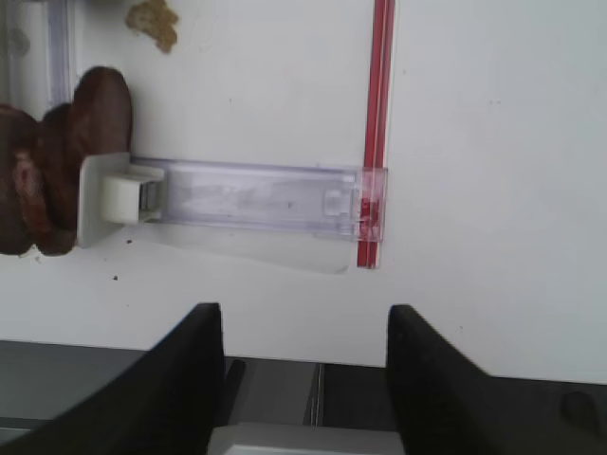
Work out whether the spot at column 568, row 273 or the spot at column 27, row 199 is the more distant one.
the spot at column 568, row 273
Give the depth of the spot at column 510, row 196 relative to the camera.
242 mm
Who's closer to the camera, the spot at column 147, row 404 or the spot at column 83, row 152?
the spot at column 147, row 404
